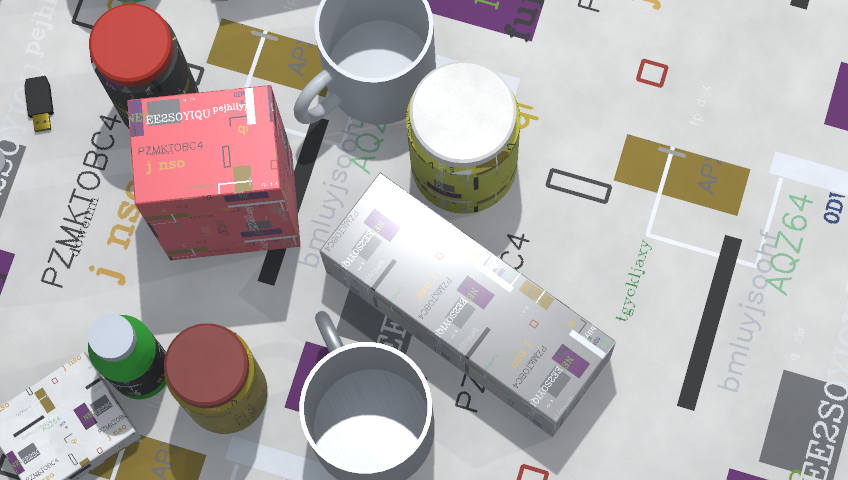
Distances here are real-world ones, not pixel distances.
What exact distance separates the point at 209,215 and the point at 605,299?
299 mm

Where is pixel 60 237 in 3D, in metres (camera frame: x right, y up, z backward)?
(-0.266, 0.002, -1.521)

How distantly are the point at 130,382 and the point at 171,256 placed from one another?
118 mm

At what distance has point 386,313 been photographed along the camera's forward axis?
148.9 centimetres

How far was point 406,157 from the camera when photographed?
5.016ft

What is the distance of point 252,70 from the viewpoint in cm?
154.8

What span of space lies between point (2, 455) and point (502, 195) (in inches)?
15.92

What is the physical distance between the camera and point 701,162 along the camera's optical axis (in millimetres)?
1522

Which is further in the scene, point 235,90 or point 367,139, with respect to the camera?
point 367,139

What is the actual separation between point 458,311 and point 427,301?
2.3cm

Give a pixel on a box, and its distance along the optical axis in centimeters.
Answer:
(214, 172), 136.0 centimeters

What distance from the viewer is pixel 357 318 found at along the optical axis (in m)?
1.501

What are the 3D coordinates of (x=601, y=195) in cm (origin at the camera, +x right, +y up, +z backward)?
(13.0, 3.3, -151.8)

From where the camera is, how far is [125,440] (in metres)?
1.463

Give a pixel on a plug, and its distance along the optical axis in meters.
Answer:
(39,102), 1.538 meters

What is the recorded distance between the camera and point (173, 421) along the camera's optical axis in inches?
58.54

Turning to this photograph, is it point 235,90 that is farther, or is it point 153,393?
point 153,393

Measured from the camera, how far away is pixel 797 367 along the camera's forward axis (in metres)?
1.485
